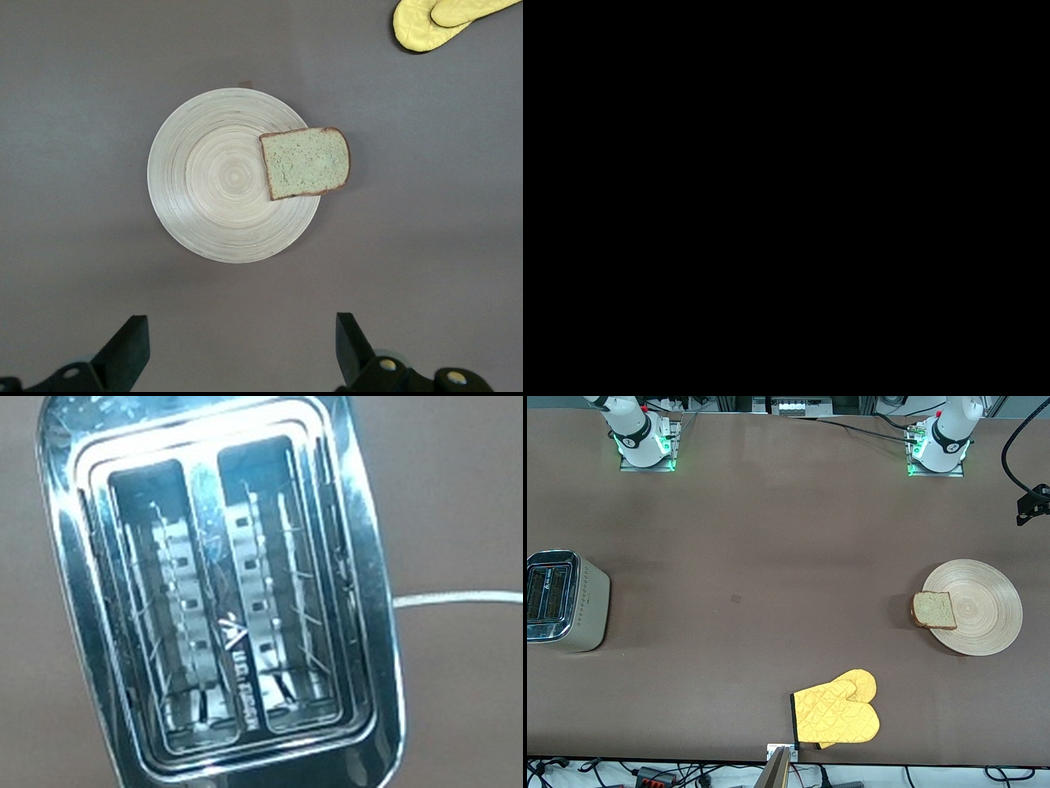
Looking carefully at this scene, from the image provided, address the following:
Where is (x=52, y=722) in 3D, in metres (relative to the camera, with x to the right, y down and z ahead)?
(-0.154, 0.095, 0.545)

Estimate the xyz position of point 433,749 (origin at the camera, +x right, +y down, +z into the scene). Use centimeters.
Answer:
(12.7, 11.8, 57.2)

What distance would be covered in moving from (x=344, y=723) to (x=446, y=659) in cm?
20.7

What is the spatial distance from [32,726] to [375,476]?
30.4 cm

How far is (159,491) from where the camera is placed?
0.391 m

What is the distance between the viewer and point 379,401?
21.88 inches

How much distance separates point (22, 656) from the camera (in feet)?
1.773

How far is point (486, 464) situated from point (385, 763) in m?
0.268

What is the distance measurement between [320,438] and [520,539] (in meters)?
0.256

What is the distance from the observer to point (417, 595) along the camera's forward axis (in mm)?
565

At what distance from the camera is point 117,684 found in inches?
14.44

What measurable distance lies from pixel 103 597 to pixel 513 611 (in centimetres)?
33.0

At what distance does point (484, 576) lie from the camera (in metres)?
0.569

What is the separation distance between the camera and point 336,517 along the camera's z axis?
375mm

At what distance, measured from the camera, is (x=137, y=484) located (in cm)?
37.8

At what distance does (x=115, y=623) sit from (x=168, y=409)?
4.02 inches

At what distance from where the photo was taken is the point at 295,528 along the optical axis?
1.430 feet

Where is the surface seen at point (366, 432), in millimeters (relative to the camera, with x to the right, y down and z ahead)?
(70, -108, 556)
